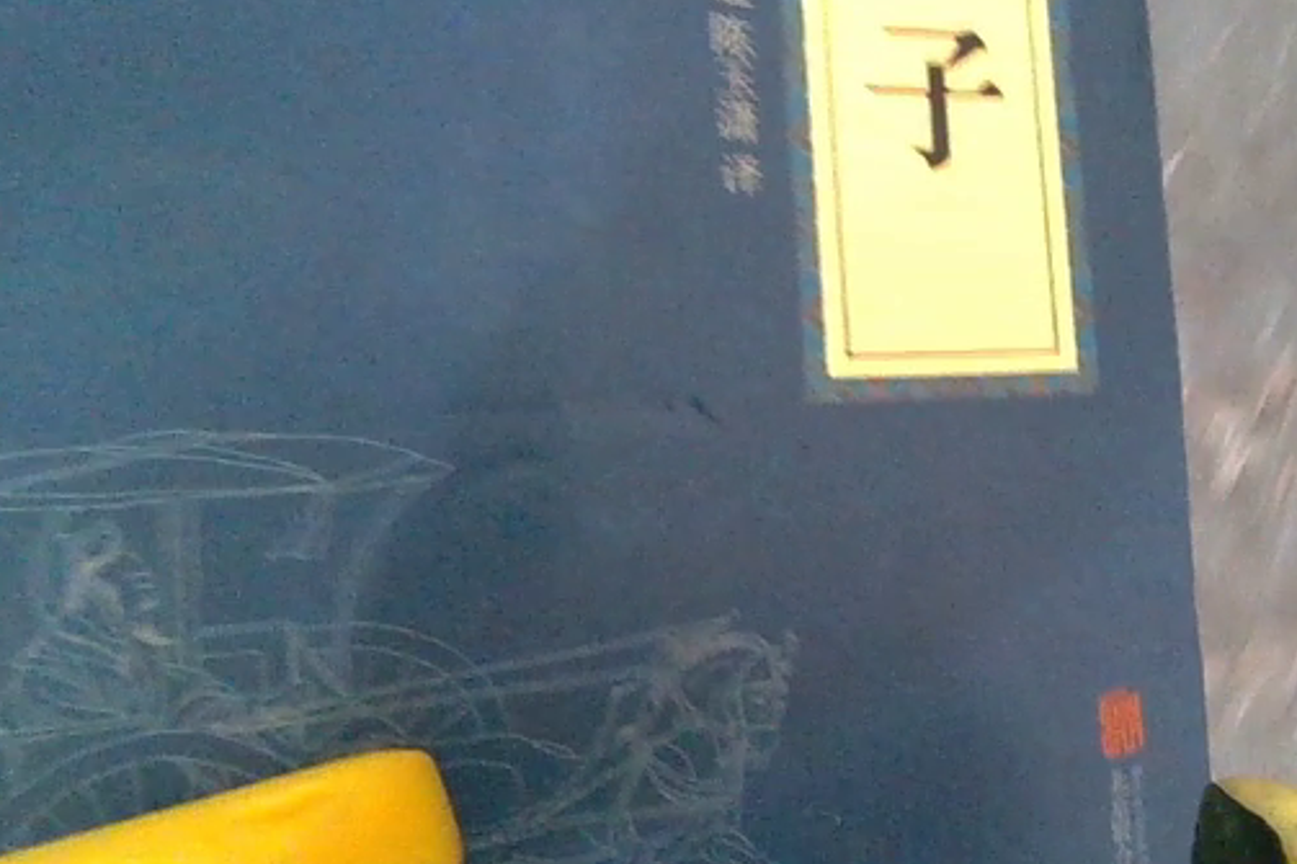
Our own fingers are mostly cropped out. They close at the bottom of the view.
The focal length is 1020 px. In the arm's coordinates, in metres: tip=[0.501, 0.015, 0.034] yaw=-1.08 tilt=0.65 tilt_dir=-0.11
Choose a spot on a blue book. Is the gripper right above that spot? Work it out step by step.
Blue book: pixel (504, 305)
Spot straight below the gripper: (752, 796)
Offset right in the image ≈ -0.027 m
Offset up in the image ≈ 0.052 m
Image right, in the arm's axes = (cos(yaw), sin(yaw)) = (cos(-1.08), sin(-1.08)) = (0.471, -0.882)
Image up, in the arm's axes = (-sin(yaw), cos(yaw)) = (0.882, 0.471)
Move = offset right × image right + offset up × image up = -0.027 × (0.471, -0.882) + 0.052 × (0.882, 0.471) = (0.033, 0.048) m
Target = tip + move = (0.501, 0.015) + (0.033, 0.048) = (0.534, 0.063) m
Distance to move = √(0.033² + 0.048²) = 0.058 m
Lined up (within 0.02 m)? 0.058 ≥ 0.02, so no
